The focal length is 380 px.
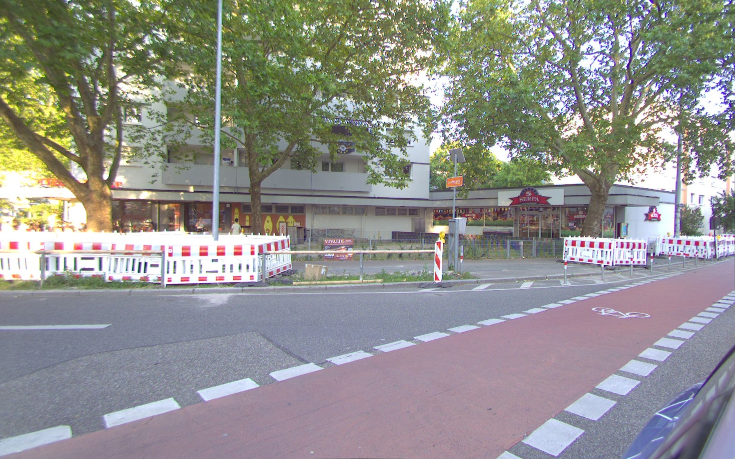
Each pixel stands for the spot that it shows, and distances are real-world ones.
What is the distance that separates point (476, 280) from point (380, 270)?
2911 millimetres

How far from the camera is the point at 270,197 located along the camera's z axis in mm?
26796

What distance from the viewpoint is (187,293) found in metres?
8.26

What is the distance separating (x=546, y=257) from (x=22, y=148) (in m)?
22.9

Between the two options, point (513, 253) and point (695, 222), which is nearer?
point (513, 253)

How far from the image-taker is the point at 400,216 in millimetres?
31693

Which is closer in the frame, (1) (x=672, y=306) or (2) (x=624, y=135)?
(1) (x=672, y=306)

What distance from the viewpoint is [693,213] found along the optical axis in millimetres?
41480

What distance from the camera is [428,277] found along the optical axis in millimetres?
10665

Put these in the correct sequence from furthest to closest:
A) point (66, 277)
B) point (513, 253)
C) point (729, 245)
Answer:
point (729, 245)
point (513, 253)
point (66, 277)

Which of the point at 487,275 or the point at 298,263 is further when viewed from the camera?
the point at 298,263

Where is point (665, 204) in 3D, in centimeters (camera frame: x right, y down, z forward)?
(2382, -157, 2983)

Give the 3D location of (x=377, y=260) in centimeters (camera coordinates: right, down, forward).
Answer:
(59, 136, 1523)

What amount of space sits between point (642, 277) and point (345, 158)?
22.8m

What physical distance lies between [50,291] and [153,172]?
20397 millimetres

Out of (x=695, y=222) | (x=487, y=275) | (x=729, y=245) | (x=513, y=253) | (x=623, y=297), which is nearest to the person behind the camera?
(x=623, y=297)

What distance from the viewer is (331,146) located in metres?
25.3

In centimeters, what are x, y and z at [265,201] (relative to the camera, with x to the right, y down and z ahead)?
(-678, -162, 2669)

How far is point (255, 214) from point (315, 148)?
5.86 metres

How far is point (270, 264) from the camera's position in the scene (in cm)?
1018

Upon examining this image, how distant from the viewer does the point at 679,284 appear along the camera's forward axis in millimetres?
10572

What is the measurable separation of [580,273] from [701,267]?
269 inches

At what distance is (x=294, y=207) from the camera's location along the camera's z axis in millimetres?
29435
